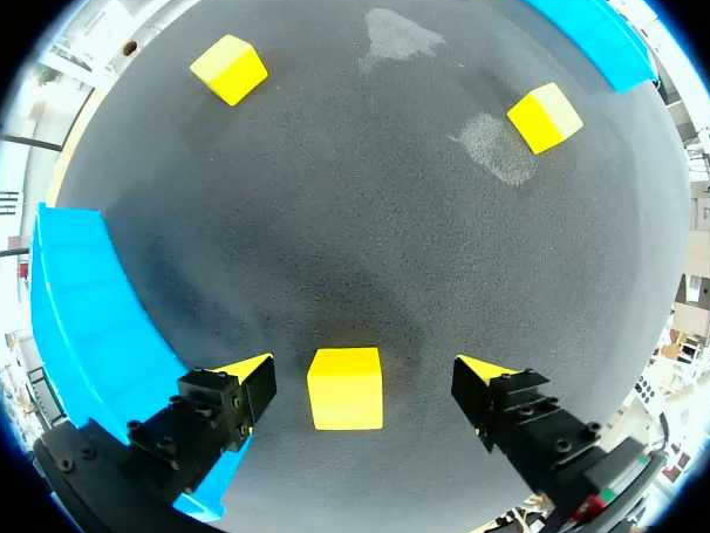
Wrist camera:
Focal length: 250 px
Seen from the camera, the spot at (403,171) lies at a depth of 4.4 inches.
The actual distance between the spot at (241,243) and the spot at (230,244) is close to 0.3 inches.
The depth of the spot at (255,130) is 4.4 inches.
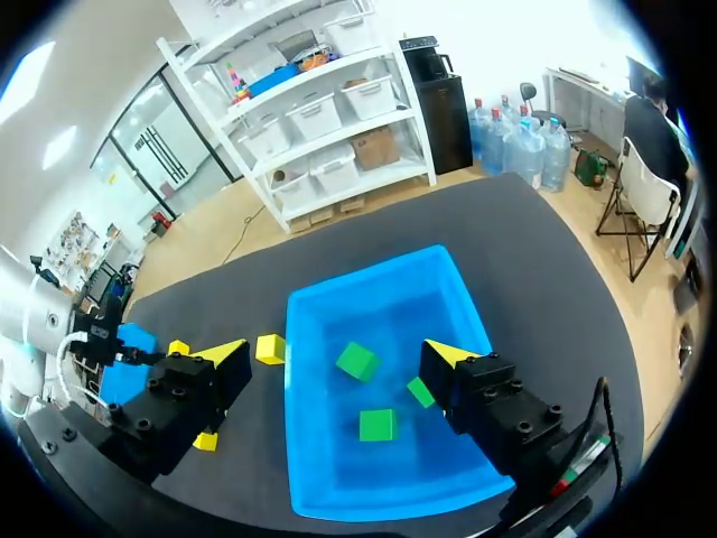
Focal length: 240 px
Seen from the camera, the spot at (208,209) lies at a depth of 117.9 inches.
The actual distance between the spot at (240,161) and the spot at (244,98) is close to 16.6 inches.
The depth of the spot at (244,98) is 42.1 inches.
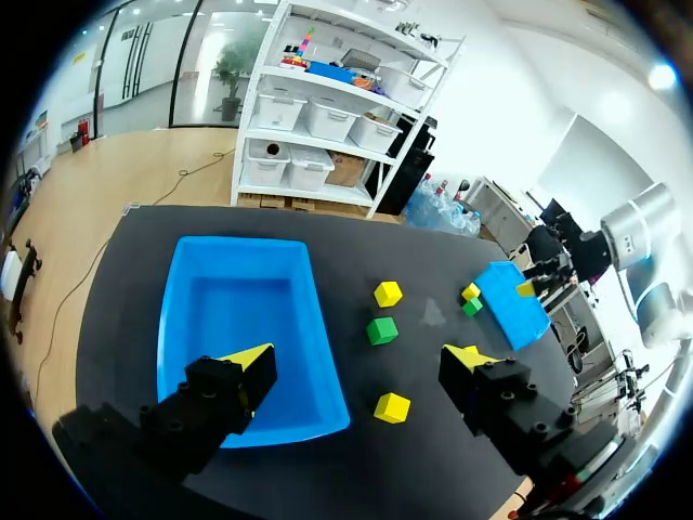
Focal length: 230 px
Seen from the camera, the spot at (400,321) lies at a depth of 14.4 inches.
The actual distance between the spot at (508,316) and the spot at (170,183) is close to 83.5 inches.
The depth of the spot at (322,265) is 14.9 inches.
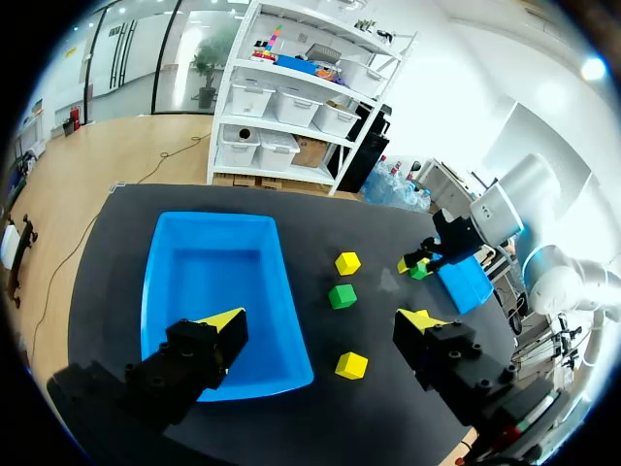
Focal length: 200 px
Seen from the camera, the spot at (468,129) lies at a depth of 83.5 inches.
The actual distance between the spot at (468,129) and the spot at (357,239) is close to 123.4 inches.
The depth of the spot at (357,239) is 18.0 inches.
